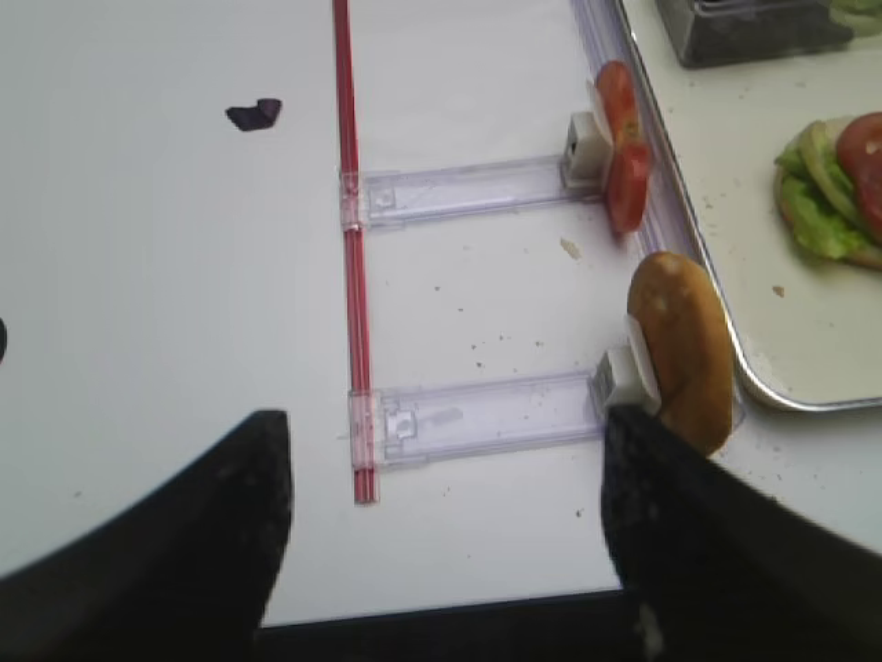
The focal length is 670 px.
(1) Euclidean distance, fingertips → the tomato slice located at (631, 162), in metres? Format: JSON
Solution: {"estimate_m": 0.256}
